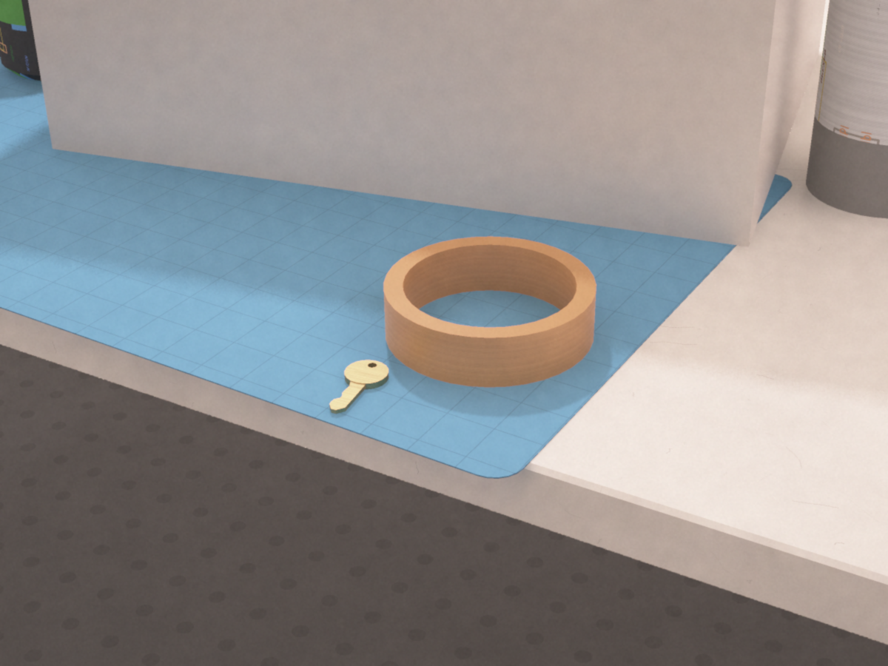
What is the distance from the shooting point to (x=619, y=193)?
2.304 feet

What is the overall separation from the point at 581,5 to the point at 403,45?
3.74 inches

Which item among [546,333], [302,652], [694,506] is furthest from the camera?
[302,652]

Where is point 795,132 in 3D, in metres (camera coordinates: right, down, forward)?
(0.206, -0.117, 0.821)

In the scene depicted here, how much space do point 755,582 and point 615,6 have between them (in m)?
0.288

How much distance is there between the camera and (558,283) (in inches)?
25.00

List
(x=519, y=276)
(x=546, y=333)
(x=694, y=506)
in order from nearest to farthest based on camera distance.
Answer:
(x=694, y=506)
(x=546, y=333)
(x=519, y=276)

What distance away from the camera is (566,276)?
0.627 meters

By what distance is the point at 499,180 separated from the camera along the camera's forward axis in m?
0.722

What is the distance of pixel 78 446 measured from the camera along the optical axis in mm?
1621

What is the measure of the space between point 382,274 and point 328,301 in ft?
0.116

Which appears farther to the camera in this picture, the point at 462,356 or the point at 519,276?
the point at 519,276

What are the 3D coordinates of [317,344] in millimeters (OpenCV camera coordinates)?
(-55, 5, 616)

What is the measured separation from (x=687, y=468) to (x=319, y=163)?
0.307 meters

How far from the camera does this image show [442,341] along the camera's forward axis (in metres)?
0.578

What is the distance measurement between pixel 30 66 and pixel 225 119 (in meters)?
0.208

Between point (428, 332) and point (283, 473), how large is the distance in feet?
3.342

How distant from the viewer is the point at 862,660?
1.307 metres

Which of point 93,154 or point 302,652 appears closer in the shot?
point 93,154

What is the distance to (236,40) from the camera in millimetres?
734

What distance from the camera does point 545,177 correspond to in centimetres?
71.2

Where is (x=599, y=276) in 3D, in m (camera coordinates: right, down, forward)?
(0.074, -0.027, 0.668)
